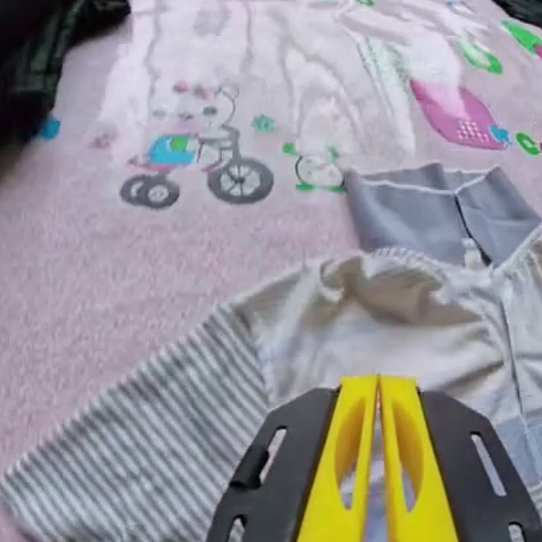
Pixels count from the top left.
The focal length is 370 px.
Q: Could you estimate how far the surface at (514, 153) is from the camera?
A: Looks like 50.0cm.
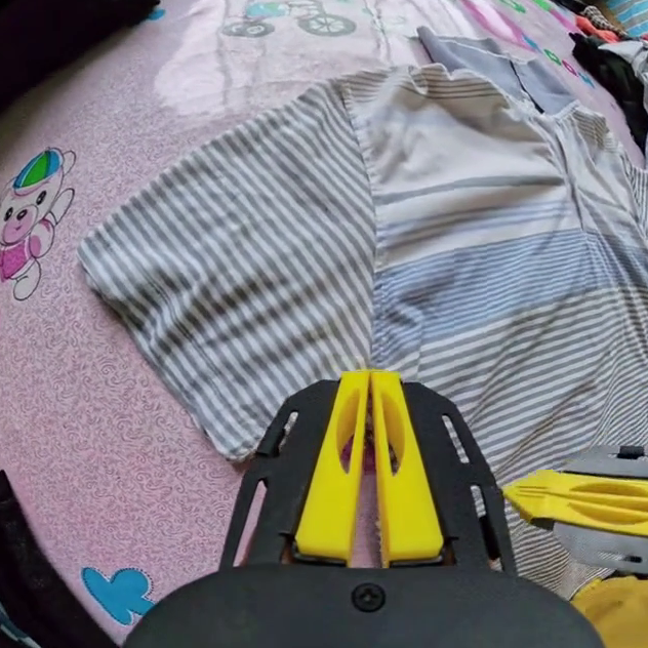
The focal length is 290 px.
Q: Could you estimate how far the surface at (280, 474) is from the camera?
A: Looks like 7.3cm.
